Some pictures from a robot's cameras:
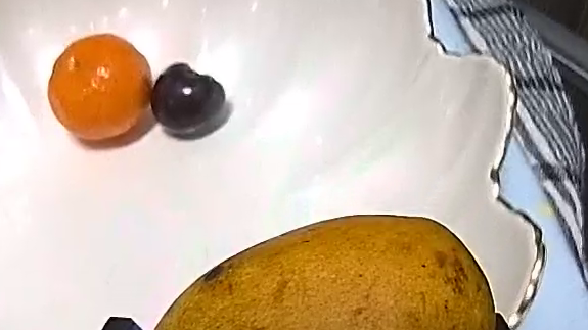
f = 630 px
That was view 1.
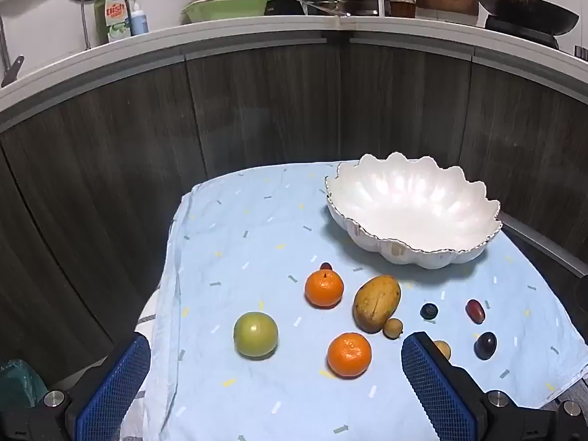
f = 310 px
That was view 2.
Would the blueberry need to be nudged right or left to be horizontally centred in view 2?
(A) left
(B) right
A
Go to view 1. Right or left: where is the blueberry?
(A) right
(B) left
B
